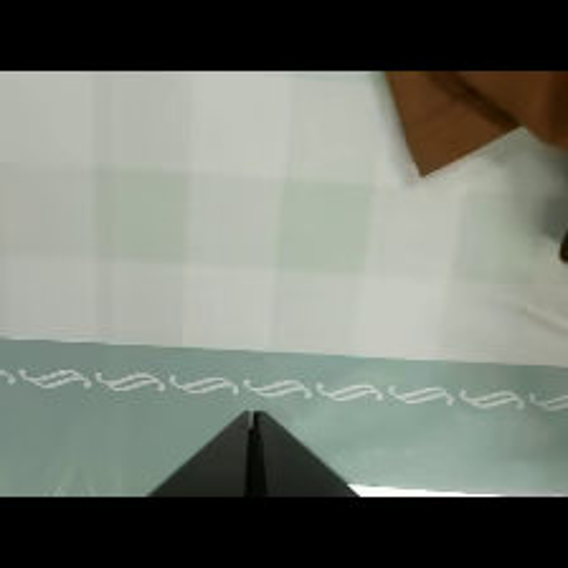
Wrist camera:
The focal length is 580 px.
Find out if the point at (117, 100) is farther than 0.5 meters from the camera Nope.
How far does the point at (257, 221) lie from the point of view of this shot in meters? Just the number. 0.265
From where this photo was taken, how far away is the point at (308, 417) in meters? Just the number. 0.302
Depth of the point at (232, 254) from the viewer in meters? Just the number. 0.269
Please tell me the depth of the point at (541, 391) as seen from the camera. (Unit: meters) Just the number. 0.304
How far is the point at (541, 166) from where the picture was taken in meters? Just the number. 0.262
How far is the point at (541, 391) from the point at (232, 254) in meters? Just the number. 0.178
